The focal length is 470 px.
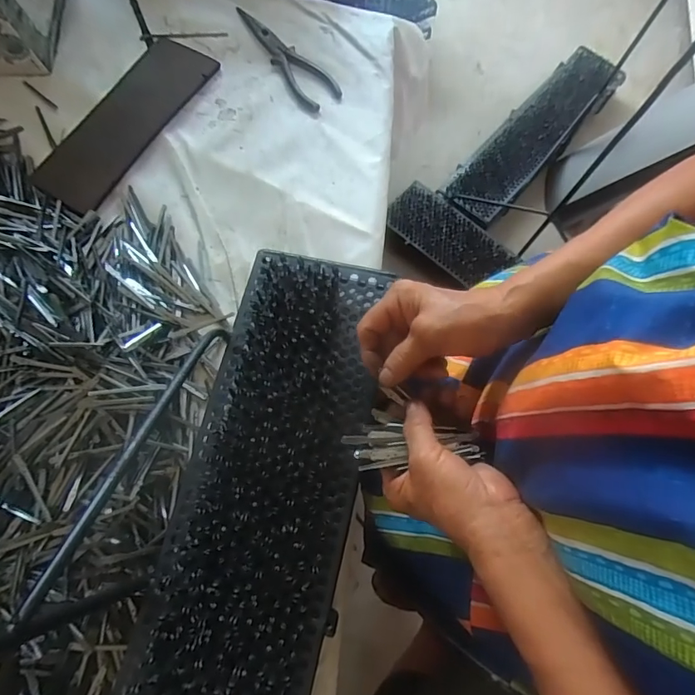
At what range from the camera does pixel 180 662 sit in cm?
33.7

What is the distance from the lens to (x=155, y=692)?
0.333 metres

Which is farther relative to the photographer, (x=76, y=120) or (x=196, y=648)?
(x=76, y=120)

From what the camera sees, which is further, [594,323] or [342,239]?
[342,239]

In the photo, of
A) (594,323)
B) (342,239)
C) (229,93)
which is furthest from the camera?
(229,93)

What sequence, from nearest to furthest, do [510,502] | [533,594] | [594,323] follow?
[594,323]
[533,594]
[510,502]

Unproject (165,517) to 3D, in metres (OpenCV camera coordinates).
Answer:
(-0.171, 0.160, 0.438)

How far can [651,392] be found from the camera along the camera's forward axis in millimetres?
208

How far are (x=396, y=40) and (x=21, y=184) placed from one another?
0.515 m

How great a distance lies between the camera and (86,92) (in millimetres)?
588

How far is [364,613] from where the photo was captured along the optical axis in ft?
2.994

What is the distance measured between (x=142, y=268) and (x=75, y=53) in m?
0.339

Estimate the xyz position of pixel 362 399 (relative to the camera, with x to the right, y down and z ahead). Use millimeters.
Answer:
(13, 45, 407)

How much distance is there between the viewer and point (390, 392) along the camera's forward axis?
1.233ft

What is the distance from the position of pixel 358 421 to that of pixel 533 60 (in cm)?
143.0

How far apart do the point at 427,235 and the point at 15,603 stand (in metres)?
0.936

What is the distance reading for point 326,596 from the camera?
36.7cm

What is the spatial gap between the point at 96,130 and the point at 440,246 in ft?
2.338

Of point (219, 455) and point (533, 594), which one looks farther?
point (219, 455)

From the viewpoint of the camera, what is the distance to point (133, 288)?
0.495 metres

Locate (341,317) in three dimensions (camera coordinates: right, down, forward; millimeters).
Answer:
(-6, -28, 428)

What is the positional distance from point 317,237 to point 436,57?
104.9 centimetres

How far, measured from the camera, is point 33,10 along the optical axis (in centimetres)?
56.1
